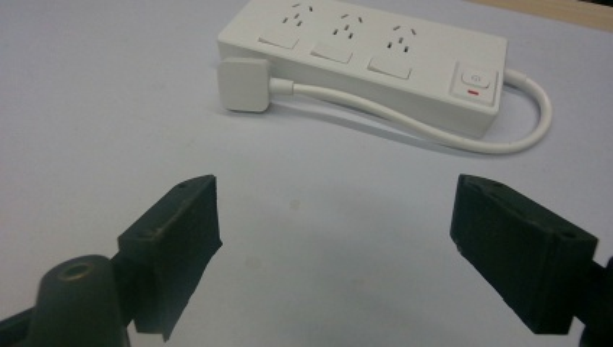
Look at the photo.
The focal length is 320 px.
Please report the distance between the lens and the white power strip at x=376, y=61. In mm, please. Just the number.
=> 225
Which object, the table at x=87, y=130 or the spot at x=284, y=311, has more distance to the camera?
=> table at x=87, y=130
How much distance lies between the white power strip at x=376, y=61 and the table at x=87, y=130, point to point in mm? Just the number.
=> 216
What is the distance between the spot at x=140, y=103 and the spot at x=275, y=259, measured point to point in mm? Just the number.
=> 165
